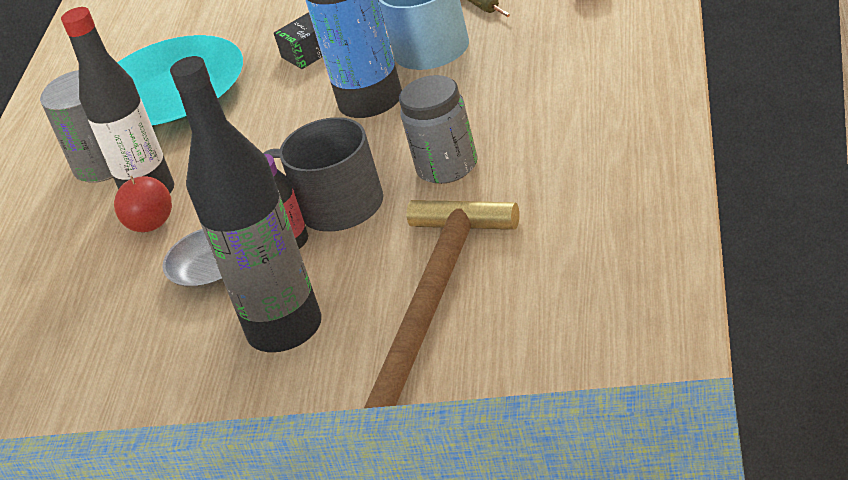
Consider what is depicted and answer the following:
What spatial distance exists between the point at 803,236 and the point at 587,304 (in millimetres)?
1442

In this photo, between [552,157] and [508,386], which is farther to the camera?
[552,157]

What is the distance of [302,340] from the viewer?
1.44 metres

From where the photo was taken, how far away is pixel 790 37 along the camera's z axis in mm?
3226

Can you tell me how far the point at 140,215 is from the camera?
1602 mm

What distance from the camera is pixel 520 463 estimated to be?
866 millimetres

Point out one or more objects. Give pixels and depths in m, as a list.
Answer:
- mug (425, 31): 1.735 m
- hammer (434, 281): 1.434 m

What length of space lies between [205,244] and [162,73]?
0.38 metres

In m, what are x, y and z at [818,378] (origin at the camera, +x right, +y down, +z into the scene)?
(0.639, 0.224, 2.469)

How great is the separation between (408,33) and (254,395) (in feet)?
1.73

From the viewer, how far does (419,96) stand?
1.54 m

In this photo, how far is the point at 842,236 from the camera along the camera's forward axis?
2716 millimetres

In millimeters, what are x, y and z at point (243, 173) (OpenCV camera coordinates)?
(-157, -58, 1326)

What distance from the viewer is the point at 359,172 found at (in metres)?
1.54

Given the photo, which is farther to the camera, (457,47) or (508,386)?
(457,47)

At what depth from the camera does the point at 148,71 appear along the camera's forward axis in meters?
1.89

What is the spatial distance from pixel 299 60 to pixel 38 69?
381mm
